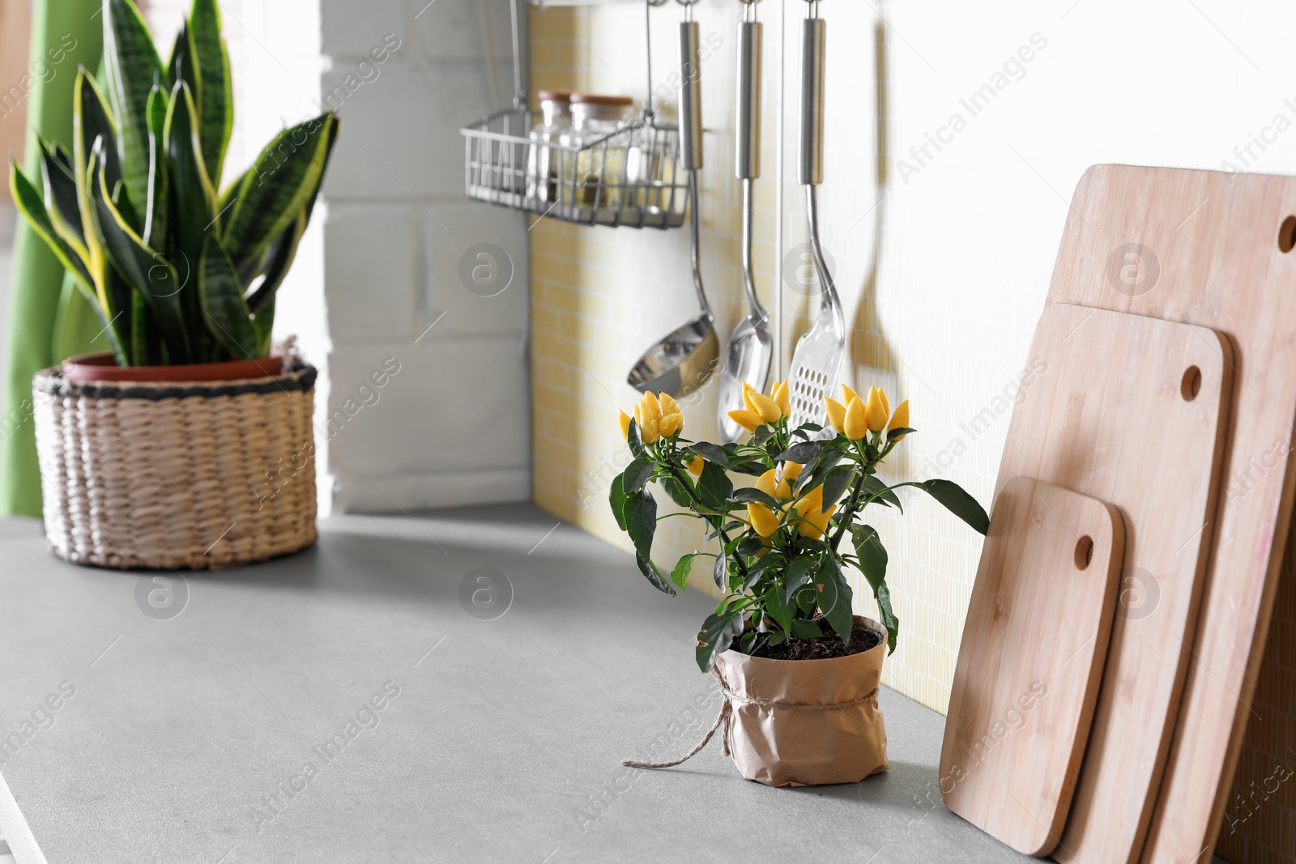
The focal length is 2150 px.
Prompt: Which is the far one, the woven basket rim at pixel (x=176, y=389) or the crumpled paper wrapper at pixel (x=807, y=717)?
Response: woven basket rim

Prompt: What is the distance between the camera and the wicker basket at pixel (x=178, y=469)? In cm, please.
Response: 178.9

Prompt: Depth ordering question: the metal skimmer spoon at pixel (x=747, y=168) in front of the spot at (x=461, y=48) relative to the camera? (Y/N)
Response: Y

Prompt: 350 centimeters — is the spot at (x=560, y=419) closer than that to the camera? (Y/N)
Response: Y

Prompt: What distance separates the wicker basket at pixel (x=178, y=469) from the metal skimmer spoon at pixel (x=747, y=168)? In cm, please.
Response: 55.5

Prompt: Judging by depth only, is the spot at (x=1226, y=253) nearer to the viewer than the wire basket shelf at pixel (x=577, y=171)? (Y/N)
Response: Y

